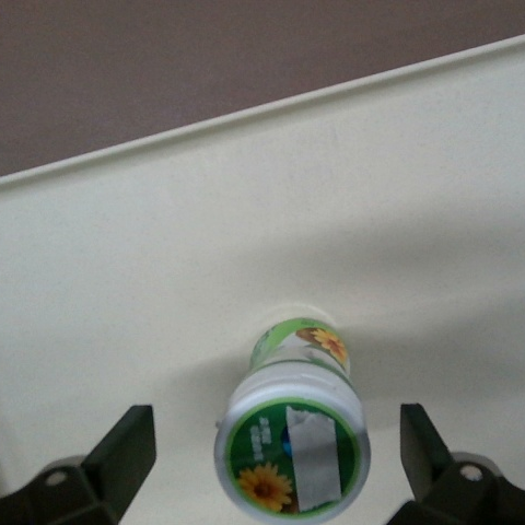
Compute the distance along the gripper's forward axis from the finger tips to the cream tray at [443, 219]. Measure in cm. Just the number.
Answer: 6.9
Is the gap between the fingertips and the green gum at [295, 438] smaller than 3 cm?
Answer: Yes
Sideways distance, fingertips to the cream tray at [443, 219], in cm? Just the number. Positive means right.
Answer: 7.9
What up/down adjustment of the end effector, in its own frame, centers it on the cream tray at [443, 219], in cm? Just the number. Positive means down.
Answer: -6.7
